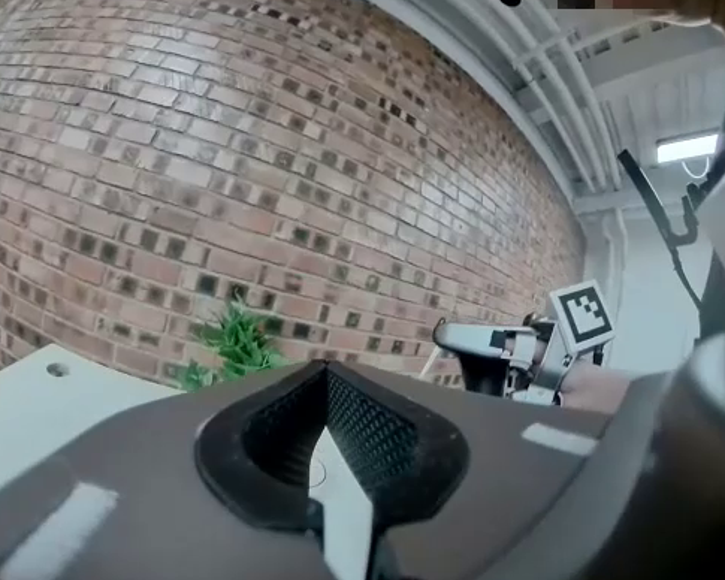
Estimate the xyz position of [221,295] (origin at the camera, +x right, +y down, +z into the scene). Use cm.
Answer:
(-33.2, 2.1, 47.4)

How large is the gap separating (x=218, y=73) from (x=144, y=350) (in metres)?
0.76

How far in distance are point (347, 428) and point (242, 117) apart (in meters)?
0.67

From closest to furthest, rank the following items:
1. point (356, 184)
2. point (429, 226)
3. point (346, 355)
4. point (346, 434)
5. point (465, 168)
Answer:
point (346, 434), point (356, 184), point (346, 355), point (429, 226), point (465, 168)

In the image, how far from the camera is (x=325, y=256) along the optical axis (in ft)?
1.95

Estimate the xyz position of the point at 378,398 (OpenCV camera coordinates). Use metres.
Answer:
(0.007, 0.040, 0.082)

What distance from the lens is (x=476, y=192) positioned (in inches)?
35.48

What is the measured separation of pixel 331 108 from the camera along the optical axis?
21.12 inches

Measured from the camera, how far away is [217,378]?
37.4 cm

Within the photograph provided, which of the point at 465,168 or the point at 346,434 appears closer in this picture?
the point at 346,434

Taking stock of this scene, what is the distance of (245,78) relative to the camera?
398mm

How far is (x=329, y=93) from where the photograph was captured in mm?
525

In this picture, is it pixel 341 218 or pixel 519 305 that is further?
pixel 519 305

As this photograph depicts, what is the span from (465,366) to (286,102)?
720 mm

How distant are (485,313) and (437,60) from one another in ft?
3.98

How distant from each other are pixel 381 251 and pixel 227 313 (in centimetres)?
46.6

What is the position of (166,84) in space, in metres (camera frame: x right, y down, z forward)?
(-0.490, -0.525, 0.294)

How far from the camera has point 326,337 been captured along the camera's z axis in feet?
2.07

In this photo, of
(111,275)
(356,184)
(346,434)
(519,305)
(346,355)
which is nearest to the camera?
(346,434)

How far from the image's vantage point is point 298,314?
1.900 ft

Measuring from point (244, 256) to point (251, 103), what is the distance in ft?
1.38

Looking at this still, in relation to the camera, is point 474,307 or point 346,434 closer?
point 346,434

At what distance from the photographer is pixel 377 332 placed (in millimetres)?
715
